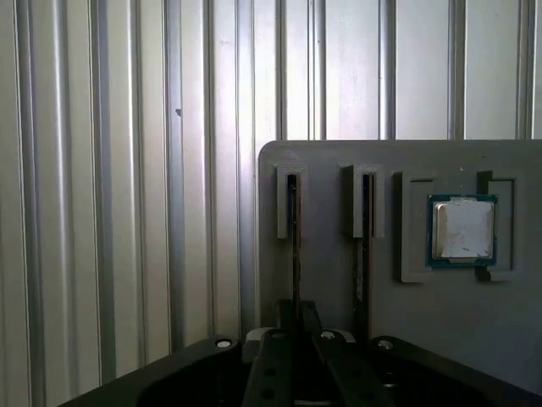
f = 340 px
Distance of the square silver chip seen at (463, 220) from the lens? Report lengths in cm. 16.6 centimetres or so.
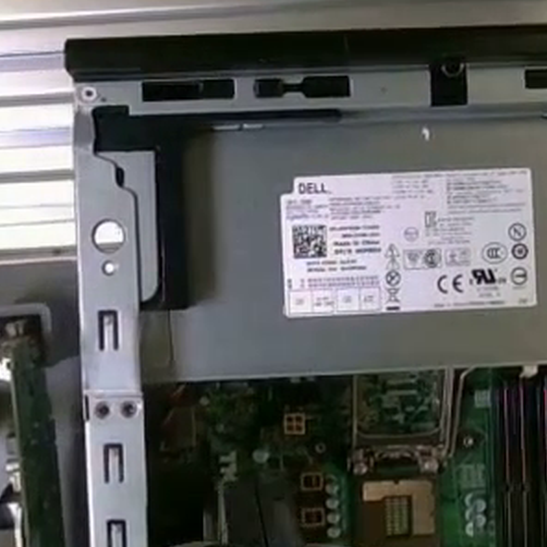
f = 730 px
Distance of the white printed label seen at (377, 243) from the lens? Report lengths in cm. 22.3 centimetres or so.
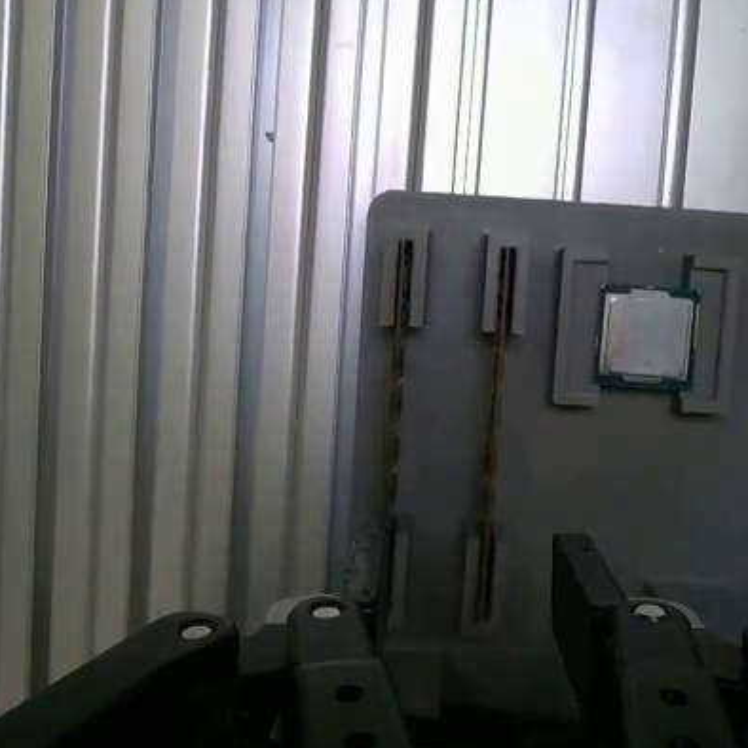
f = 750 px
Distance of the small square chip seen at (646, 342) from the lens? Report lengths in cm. 27.0 centimetres or so.
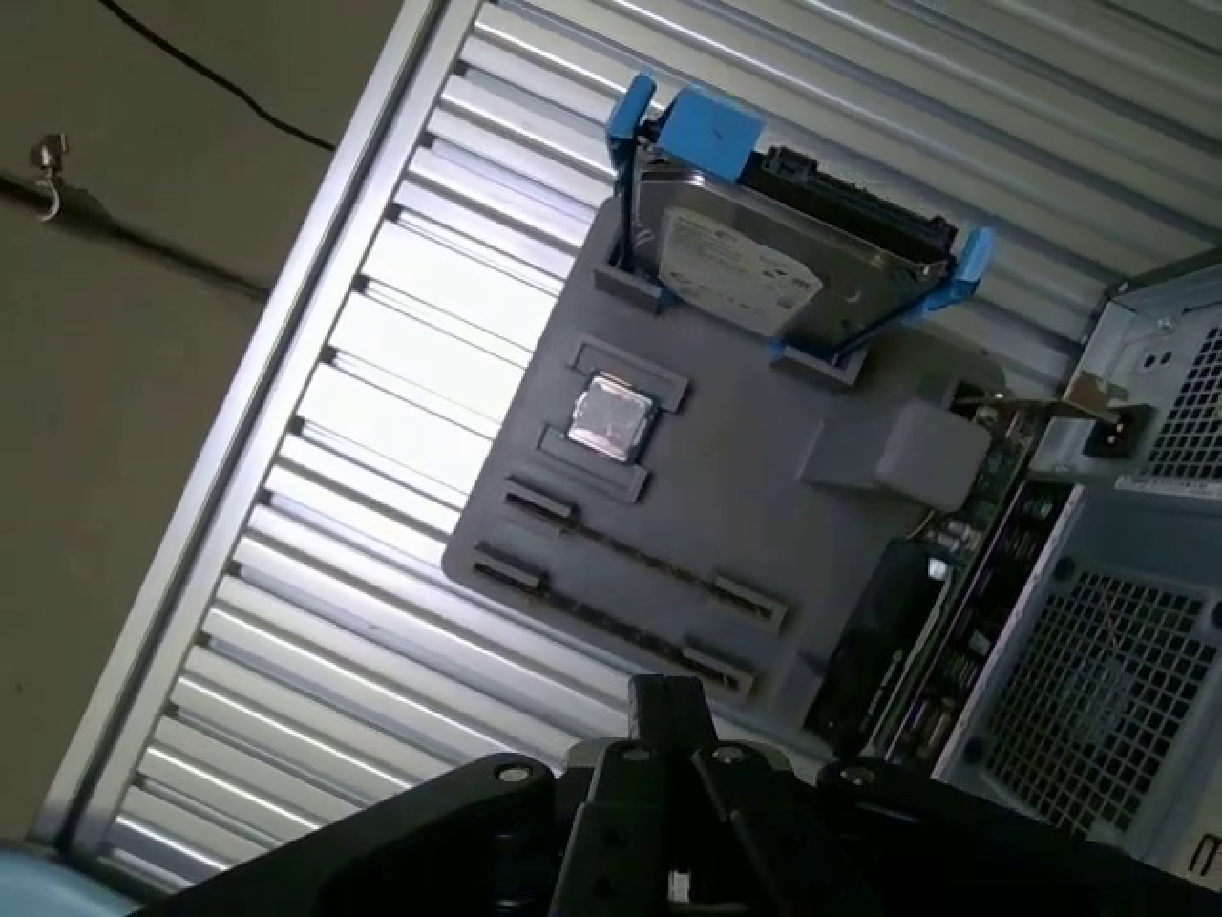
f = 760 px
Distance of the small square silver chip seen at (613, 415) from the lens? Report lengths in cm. 35.7 centimetres or so.
